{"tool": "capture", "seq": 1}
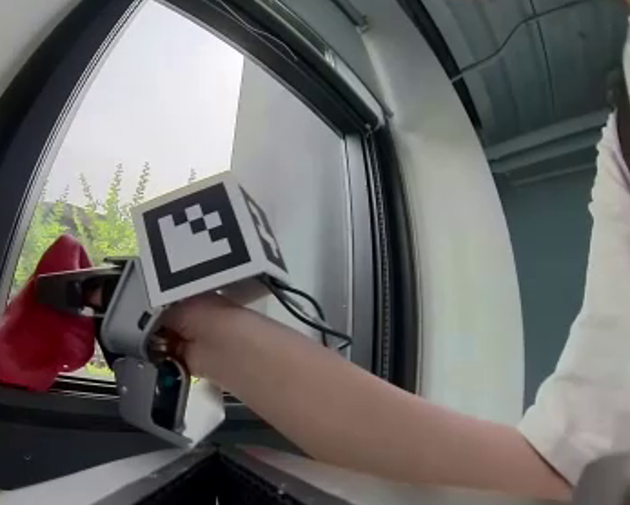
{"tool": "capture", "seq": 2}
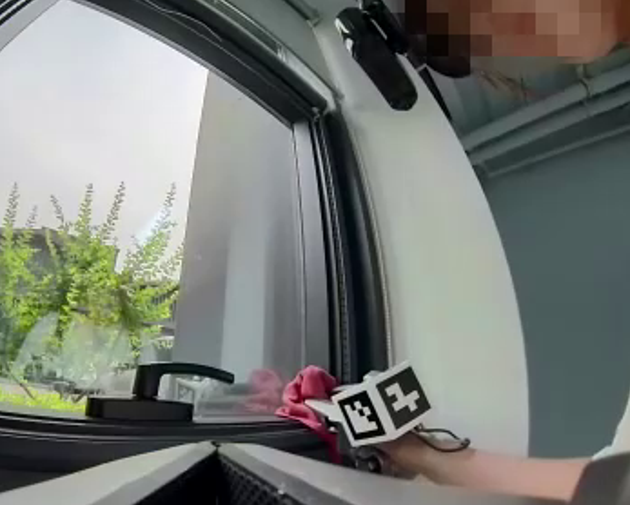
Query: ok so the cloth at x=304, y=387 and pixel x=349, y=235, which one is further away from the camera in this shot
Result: Pixel x=349, y=235.
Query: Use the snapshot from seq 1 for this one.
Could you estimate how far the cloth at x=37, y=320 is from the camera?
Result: Approx. 13.3 centimetres.
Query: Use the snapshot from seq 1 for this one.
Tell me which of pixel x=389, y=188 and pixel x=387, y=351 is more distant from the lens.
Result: Pixel x=389, y=188.
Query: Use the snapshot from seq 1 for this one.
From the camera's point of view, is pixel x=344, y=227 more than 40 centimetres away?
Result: Yes.
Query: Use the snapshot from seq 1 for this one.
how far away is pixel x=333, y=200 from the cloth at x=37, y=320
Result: Approx. 75.2 centimetres.
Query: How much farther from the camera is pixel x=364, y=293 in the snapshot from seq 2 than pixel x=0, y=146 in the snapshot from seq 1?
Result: 41.9 centimetres.
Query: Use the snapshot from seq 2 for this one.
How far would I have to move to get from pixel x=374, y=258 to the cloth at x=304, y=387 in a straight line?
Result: Approx. 29.0 centimetres.
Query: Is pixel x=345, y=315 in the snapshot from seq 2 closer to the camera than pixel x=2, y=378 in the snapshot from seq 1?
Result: No.
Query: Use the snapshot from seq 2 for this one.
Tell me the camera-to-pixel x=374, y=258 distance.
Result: Approx. 57.7 centimetres.
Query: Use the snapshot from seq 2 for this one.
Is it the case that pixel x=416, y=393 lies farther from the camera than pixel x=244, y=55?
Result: No.
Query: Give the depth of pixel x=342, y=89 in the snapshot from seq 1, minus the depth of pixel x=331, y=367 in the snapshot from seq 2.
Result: 26.8 centimetres.
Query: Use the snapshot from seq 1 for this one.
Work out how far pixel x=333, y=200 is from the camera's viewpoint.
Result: Approx. 81.2 centimetres.
